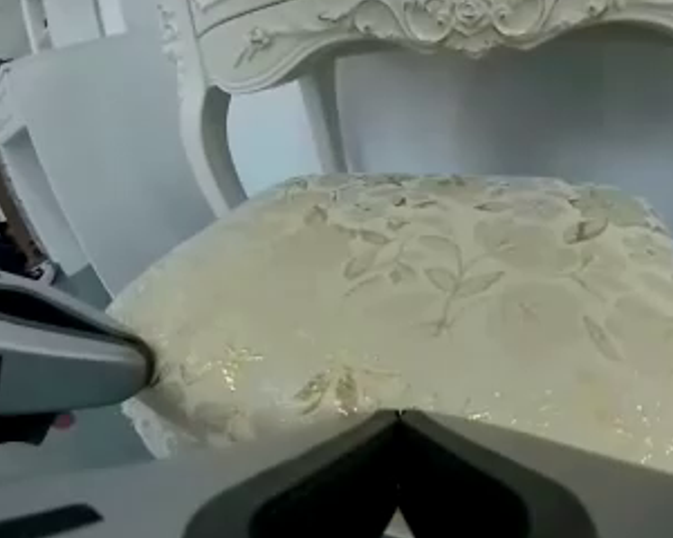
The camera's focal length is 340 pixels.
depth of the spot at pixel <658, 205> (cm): 55.8
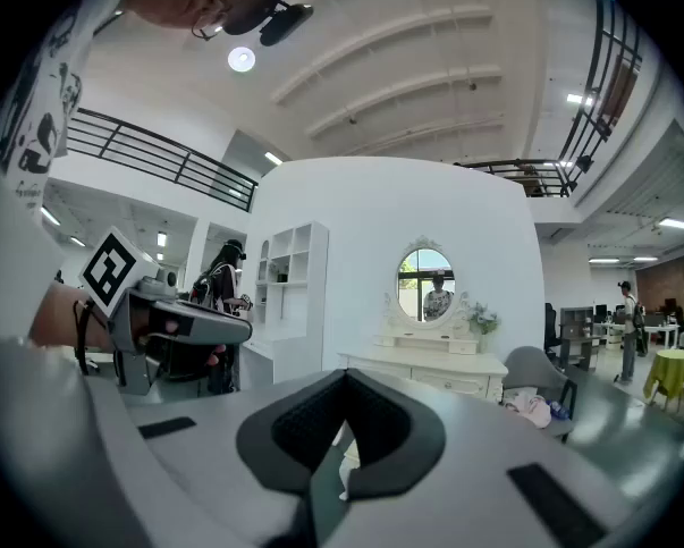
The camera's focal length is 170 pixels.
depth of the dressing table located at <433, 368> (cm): 75.9
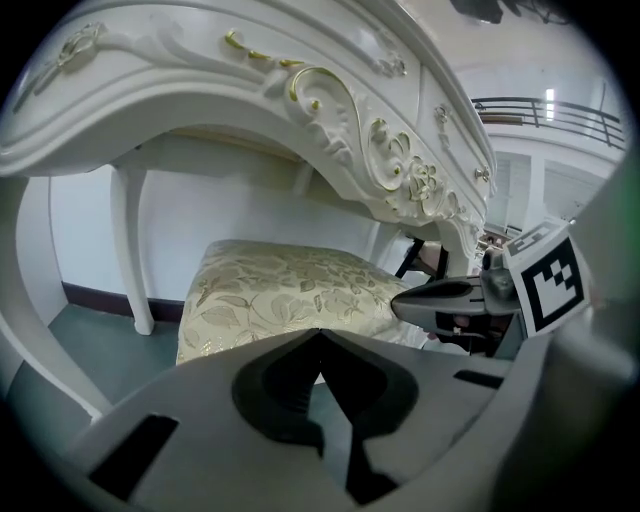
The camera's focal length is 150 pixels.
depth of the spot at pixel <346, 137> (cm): 7.9
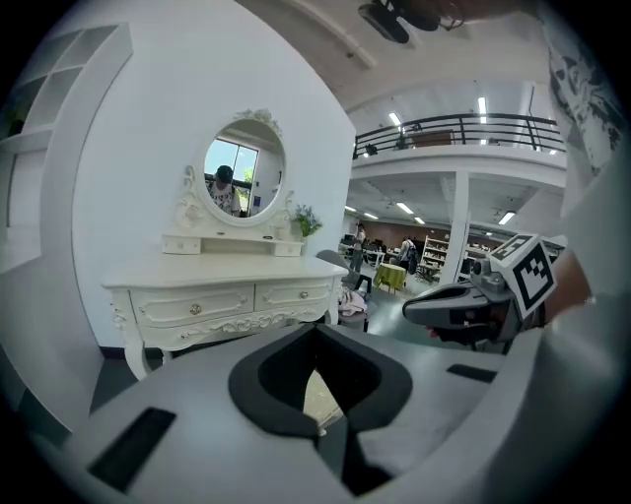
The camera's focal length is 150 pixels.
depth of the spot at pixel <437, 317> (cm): 13.8
